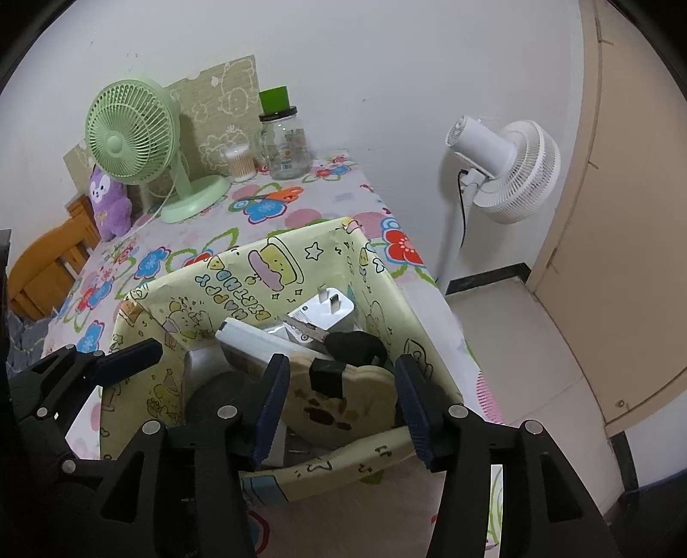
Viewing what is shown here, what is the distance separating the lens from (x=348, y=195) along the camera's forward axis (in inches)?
15.77

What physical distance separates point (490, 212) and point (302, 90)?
1.679 feet

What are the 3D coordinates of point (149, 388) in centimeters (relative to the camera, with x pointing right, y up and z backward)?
(-14.3, -7.1, -15.0)

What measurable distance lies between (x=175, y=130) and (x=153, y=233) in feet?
0.73

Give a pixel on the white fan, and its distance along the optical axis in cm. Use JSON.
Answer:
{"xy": [506, 171], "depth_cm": 46.4}

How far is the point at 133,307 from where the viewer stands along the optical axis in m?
0.16

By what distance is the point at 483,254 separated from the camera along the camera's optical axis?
997 mm

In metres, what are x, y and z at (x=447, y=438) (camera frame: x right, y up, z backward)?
(0.032, -0.043, -0.066)

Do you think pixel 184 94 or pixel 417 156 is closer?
pixel 184 94

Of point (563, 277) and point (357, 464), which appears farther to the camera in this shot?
point (563, 277)

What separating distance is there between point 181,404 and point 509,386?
106.8 cm

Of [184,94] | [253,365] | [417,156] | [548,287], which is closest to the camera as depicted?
[253,365]

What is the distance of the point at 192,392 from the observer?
19.8 cm

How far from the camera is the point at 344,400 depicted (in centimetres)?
13.3

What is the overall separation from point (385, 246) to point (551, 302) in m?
1.14

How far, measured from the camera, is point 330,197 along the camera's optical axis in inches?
15.85

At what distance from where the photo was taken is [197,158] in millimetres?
509

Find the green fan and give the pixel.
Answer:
(132, 133)

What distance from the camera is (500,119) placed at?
0.54 meters

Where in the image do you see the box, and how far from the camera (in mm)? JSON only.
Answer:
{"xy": [386, 441], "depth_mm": 90}
